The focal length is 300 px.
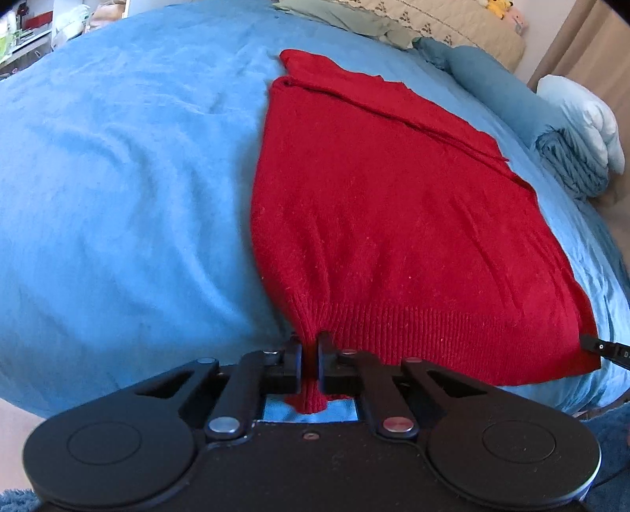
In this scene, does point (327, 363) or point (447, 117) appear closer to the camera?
point (327, 363)

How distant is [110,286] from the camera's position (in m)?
0.120

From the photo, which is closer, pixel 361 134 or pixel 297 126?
pixel 297 126

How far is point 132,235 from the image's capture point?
13.8cm

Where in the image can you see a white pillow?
[583, 130]

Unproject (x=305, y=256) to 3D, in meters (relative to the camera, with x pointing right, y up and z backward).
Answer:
(-0.005, 0.000, -0.166)

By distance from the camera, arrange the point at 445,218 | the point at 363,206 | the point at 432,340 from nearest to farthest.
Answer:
1. the point at 432,340
2. the point at 363,206
3. the point at 445,218

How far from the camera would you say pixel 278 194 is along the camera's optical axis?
0.190m

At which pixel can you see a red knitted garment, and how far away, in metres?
(394, 220), 0.218 metres

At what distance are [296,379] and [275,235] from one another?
0.091 metres

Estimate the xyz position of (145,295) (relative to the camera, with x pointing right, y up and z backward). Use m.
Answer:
(-0.084, -0.018, -0.126)

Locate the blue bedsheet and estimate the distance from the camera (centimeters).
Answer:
[117, 196], 14.8 centimeters

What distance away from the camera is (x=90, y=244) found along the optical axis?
0.125m

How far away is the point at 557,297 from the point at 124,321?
39.9 centimetres

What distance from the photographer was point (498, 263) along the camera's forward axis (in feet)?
0.779

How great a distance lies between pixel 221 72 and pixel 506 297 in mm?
405

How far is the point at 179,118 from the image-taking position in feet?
0.706

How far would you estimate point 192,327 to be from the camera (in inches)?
5.10

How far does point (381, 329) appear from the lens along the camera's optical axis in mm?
159

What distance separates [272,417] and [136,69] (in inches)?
15.50
